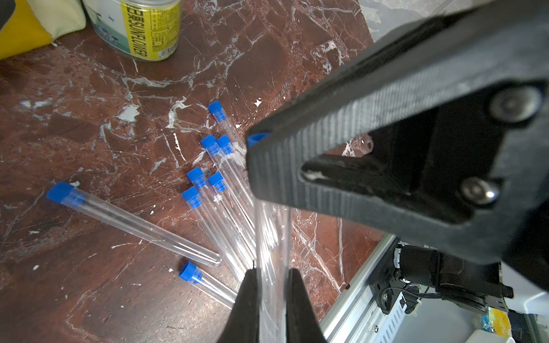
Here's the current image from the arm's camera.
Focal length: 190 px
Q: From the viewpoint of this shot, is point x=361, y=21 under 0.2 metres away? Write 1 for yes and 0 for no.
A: 0
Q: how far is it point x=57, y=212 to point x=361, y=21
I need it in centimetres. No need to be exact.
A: My estimate is 64 centimetres.
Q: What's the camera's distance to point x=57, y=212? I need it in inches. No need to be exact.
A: Looks like 6 inches.
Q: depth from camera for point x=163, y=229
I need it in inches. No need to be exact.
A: It's roughly 8 inches from the lens.
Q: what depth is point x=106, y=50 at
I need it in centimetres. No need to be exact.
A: Roughly 20 centimetres.
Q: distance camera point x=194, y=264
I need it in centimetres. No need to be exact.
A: Point x=194, y=264 sits about 21 centimetres away.
